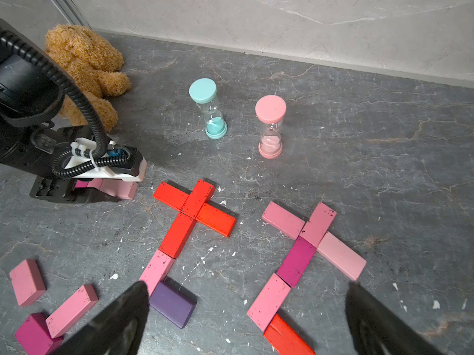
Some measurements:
Q1. Determine the axial distance between the fingertips and the red block at column 176, row 238. Reply in plain English.
A1. Something like 17.2 cm.

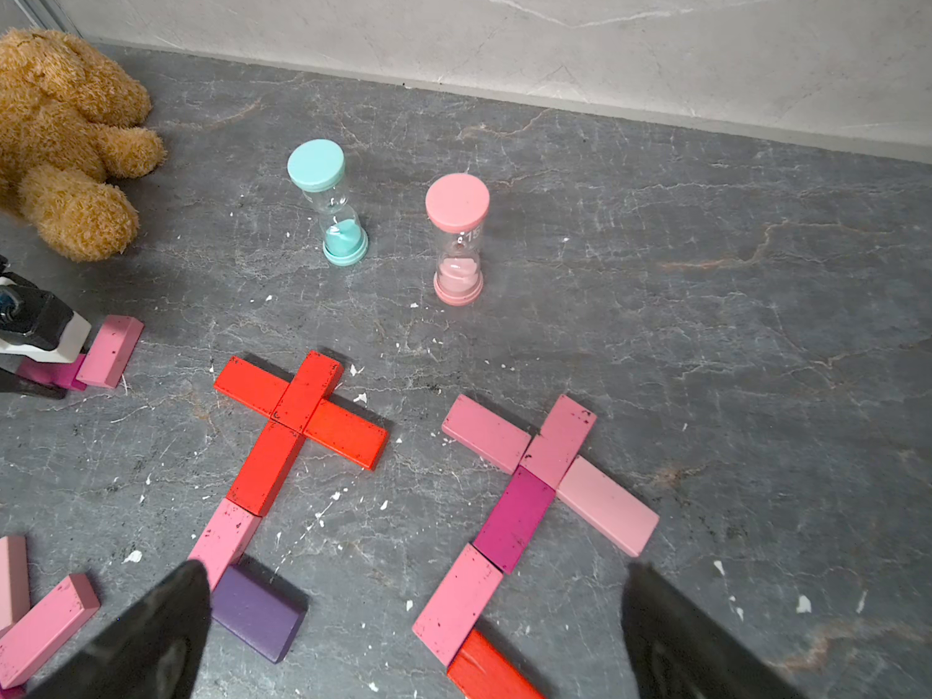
Q2. Determine the axial distance between the fingertips and the pink block at column 56, row 618. Reply in plain English.
A2. Something like 11.2 cm.

